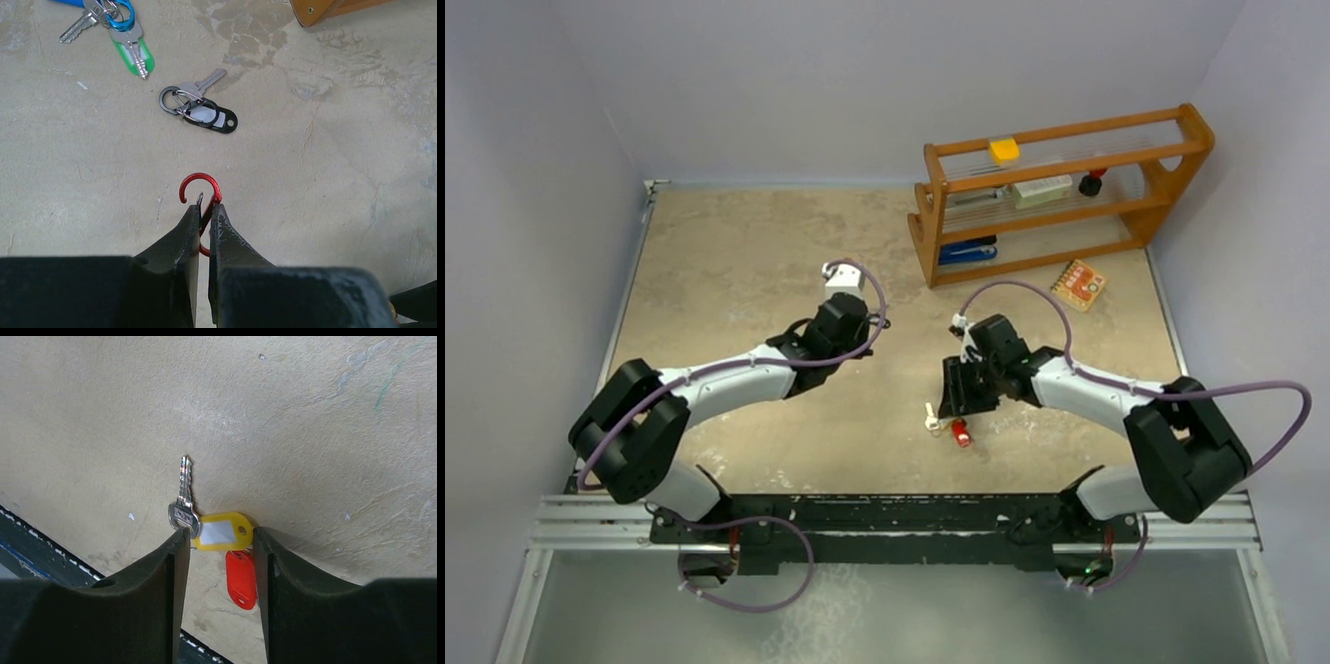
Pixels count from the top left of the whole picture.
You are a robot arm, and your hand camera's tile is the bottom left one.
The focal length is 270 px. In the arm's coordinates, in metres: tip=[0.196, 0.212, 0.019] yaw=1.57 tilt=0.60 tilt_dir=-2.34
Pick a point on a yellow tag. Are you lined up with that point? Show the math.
Yellow tag: at (218, 531)
Where the gripper would land if lowered vertically: (222, 530)
Offset right in the image ≈ -0.003 m
Offset up in the image ≈ -0.001 m
Image right, in the arm's axes = (cos(yaw), sin(yaw)) = (cos(1.57), sin(1.57)) = (0.001, 1.000)
Image up, in the arm's axes = (-sin(yaw), cos(yaw)) = (-1.000, 0.001)
Move = offset right × image right + offset up × image up = -0.003 × (0.001, 1.000) + (-0.001) × (-1.000, 0.001) = (0.001, -0.003) m
New position = tip + move = (0.196, 0.212) + (0.001, -0.003) = (0.197, 0.209) m
Distance to move = √(0.001² + (-0.003)²) = 0.003 m
Lined up (within 0.02 m)? 0.003 < 0.02, so yes
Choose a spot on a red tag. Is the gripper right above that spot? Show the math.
Red tag: at (240, 578)
Where the gripper would land if lowered vertically: (222, 530)
Offset right in the image ≈ 0.011 m
Offset up in the image ≈ -0.031 m
Image right, in the arm's axes = (cos(yaw), sin(yaw)) = (cos(1.57), sin(1.57)) = (0.001, 1.000)
Image up, in the arm's axes = (-sin(yaw), cos(yaw)) = (-1.000, 0.001)
Move = offset right × image right + offset up × image up = 0.011 × (0.001, 1.000) + (-0.031) × (-1.000, 0.001) = (0.031, 0.011) m
New position = tip + move = (0.196, 0.212) + (0.031, 0.011) = (0.227, 0.223) m
Distance to move = √(0.031² + 0.011²) = 0.033 m
Lined up (within 0.02 m)? 0.033 ≥ 0.02, so no
